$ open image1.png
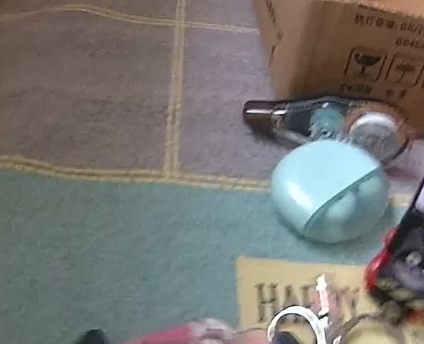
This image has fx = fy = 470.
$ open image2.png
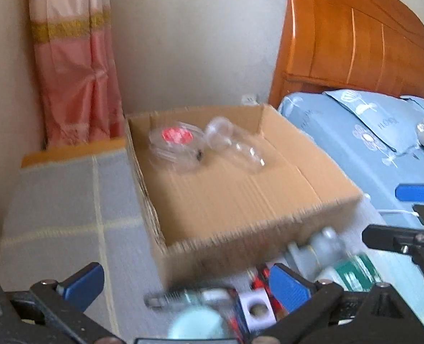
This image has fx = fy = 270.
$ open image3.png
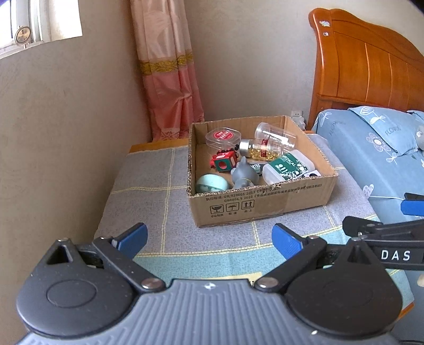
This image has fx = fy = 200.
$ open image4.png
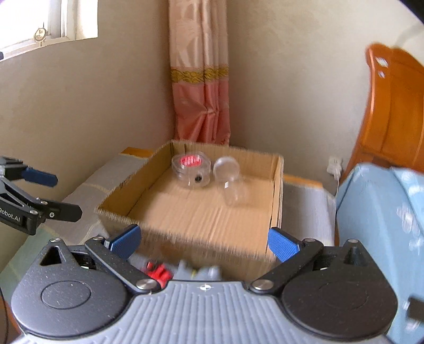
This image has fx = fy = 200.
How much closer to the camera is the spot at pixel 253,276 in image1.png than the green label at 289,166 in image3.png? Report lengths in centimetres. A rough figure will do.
15 centimeters
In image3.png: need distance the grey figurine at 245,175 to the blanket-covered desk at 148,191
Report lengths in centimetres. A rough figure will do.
20 centimeters
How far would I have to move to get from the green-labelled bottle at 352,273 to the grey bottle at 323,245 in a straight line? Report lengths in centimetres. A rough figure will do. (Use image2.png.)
5 centimeters
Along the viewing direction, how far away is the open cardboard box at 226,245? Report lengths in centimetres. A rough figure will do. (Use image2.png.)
22 centimeters
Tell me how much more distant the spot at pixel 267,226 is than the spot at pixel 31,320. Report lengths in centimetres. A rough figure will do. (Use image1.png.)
5 centimeters
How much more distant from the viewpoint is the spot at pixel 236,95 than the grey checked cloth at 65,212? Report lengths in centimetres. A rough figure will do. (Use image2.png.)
91 centimeters
